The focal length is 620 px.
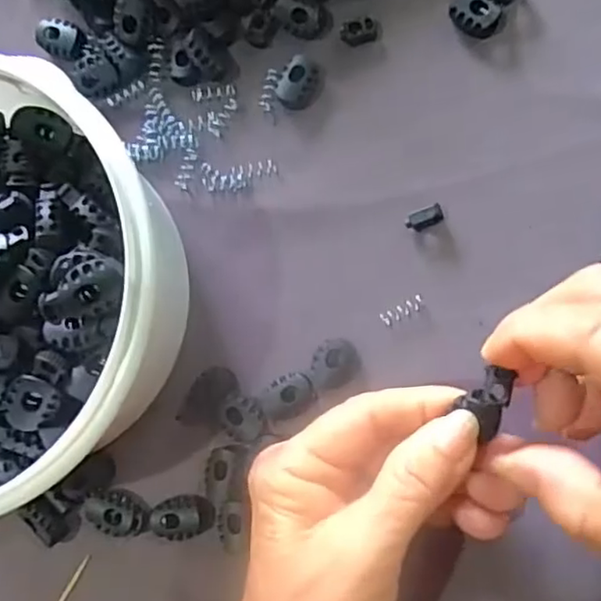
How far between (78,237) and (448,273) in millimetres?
146

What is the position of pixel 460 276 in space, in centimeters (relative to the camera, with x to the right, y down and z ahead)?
(6.7, -1.0, 26.1)

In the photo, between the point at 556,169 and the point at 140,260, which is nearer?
the point at 140,260

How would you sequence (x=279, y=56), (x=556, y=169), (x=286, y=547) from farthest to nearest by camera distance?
(x=279, y=56)
(x=556, y=169)
(x=286, y=547)

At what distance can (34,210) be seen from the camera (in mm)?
227

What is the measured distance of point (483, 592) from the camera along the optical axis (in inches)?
9.72

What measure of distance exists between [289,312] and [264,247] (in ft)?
0.102

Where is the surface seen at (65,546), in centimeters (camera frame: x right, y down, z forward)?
(-10.3, 10.8, 27.9)

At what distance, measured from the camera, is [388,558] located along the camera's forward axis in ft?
0.619

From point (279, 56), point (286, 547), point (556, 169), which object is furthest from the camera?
point (279, 56)

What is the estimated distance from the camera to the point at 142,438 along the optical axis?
278mm

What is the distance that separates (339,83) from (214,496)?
187mm

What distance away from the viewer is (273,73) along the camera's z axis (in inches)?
10.95

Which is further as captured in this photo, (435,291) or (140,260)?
(435,291)

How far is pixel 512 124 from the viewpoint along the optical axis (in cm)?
26.0

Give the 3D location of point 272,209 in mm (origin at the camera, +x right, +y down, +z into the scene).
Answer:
(-13, -40, 278)

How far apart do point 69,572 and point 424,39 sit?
281mm

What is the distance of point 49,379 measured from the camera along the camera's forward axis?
0.214 meters

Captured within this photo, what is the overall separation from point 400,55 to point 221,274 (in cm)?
12.5

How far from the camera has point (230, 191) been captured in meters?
0.282

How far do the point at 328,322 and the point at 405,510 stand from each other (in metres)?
0.095

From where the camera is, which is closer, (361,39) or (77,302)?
(77,302)

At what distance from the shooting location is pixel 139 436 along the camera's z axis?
0.278 meters
